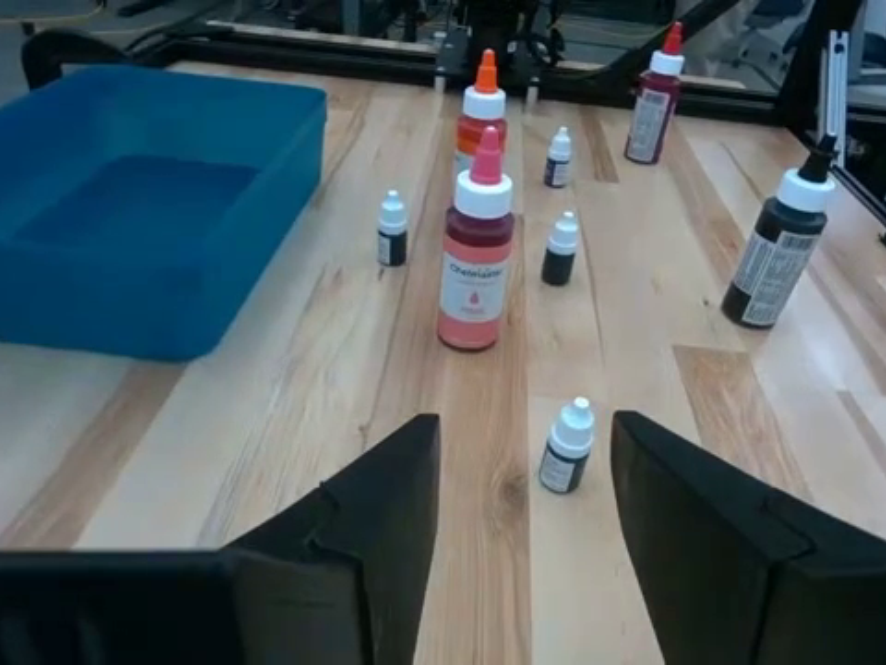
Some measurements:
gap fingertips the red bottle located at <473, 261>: 7.9 in
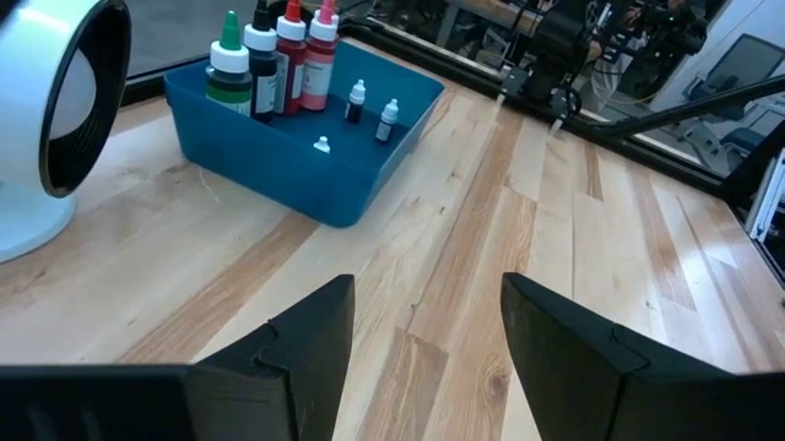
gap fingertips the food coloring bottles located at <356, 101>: 15.5 in
